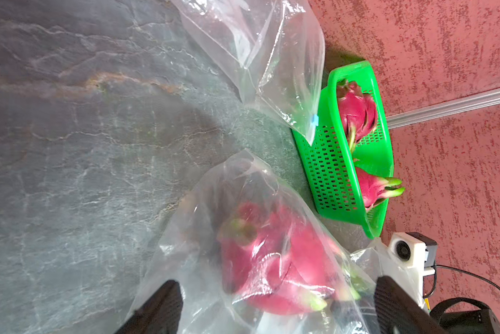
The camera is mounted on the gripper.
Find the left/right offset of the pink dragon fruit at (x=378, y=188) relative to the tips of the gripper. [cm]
18.0 right
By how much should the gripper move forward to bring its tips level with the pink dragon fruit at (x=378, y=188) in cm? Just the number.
29.9
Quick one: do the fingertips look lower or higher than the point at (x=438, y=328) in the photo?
higher
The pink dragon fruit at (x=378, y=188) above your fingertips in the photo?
yes
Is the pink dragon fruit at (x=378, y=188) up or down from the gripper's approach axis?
down
